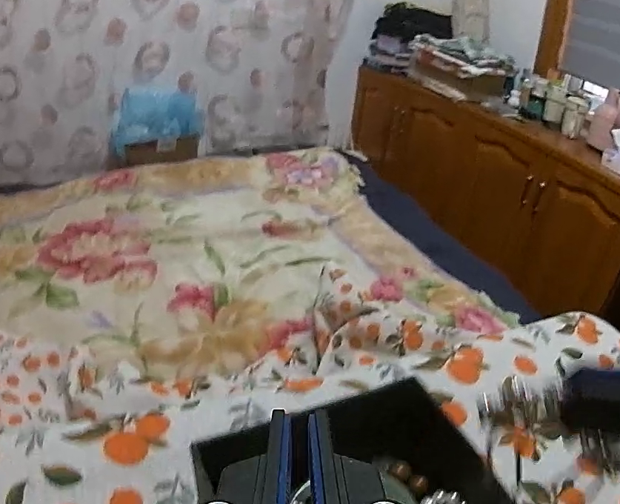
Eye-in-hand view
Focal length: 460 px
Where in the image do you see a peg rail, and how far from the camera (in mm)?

No peg rail in view, so I can't say.

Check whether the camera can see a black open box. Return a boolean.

true

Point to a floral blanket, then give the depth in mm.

(153, 251), 946 millimetres

